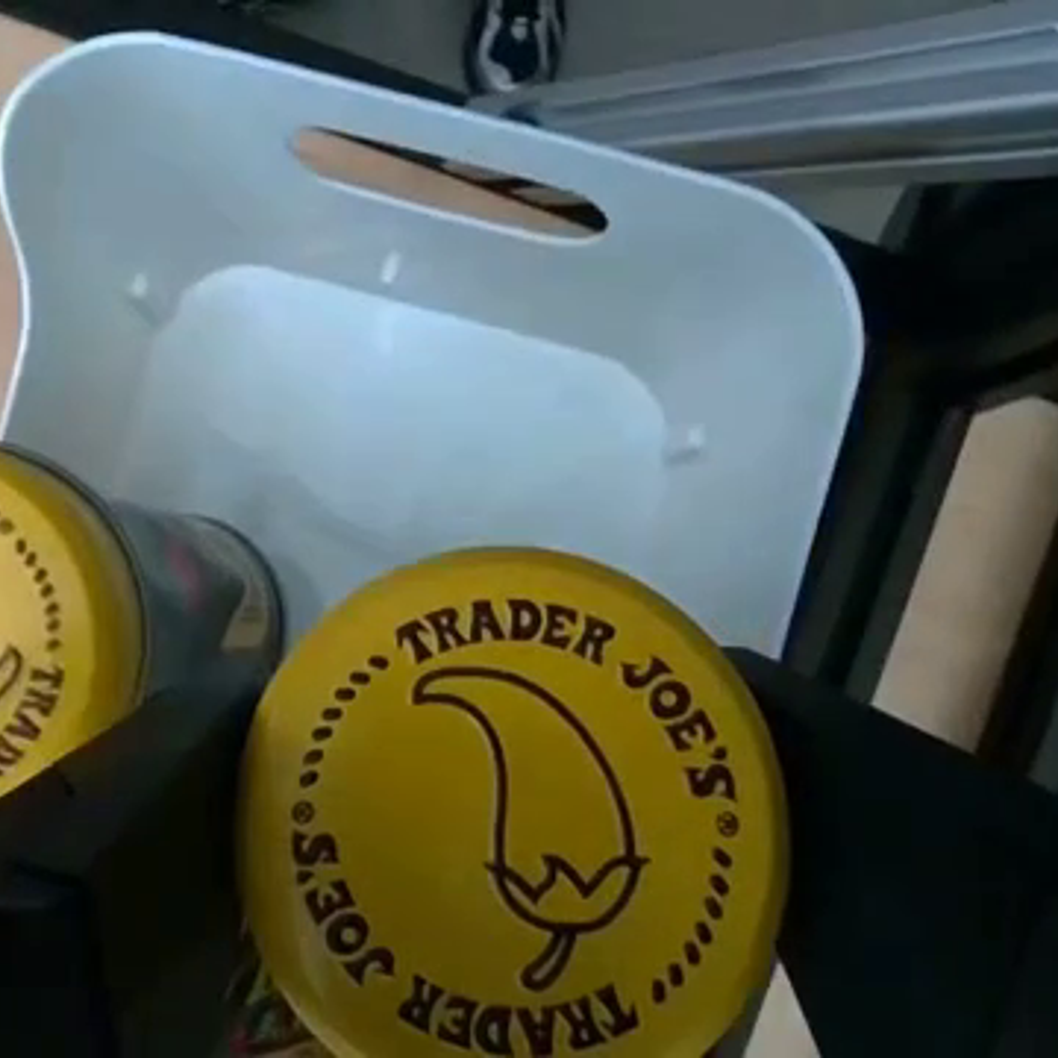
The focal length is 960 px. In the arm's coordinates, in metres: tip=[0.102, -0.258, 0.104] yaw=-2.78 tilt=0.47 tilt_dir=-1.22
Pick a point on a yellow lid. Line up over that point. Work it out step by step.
Yellow lid: pixel (515, 803)
Going straight down, the gripper lands at: (489, 705)
Offset right in the picture ~ 0.000 m
Offset up in the picture ~ -0.006 m
Picture right, in the arm's axes = (cos(yaw), sin(yaw)) = (cos(-2.78), sin(-2.78)) = (-0.935, -0.354)
Picture up, in the arm's axes = (-sin(yaw), cos(yaw)) = (0.354, -0.935)
Move = offset right * picture right + offset up * picture up = 0.000 * (-0.935, -0.354) + (-0.006) * (0.354, -0.935) = (-0.002, 0.006) m
Goal = tip + move = (0.102, -0.258) + (-0.002, 0.006) = (0.100, -0.252) m
Distance to move = sqrt((-0.002)**2 + 0.006**2) = 0.006 m
Already lined up (within 0.02 m)? 0.006 < 0.02, so yes
